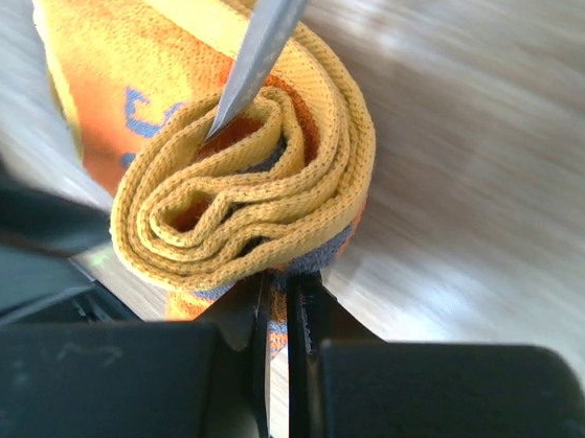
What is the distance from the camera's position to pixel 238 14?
9.8 cm

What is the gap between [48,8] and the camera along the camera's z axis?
126 millimetres

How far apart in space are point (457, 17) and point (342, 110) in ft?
0.098

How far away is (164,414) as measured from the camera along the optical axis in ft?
0.117

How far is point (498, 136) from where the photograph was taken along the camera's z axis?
0.090 m

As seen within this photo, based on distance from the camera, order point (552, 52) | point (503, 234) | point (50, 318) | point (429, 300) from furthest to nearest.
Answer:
point (50, 318) > point (429, 300) > point (503, 234) > point (552, 52)

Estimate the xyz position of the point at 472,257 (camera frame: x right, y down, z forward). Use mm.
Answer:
(49, 10, 111)

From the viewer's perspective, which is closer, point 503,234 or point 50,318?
point 503,234

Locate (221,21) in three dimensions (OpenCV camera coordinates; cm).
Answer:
(-1.8, -4.9, 10.0)

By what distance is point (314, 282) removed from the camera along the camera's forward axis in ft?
0.362

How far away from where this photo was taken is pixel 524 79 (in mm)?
82

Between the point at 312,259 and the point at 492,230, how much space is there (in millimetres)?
46

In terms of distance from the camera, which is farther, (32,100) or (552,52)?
(32,100)

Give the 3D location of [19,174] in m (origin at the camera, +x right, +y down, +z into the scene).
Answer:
(-0.233, -0.038, 0.343)

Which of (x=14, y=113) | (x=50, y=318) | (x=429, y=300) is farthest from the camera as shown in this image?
(x=50, y=318)

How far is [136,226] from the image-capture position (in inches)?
3.72

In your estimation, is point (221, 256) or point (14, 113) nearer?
point (221, 256)

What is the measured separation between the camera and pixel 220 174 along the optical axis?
9.6cm

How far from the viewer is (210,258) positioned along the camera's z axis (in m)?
0.093

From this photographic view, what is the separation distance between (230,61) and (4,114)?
10.56 inches

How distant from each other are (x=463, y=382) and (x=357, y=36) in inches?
3.44

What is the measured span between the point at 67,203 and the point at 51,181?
5.79 inches

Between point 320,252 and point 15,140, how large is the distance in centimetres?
30.4
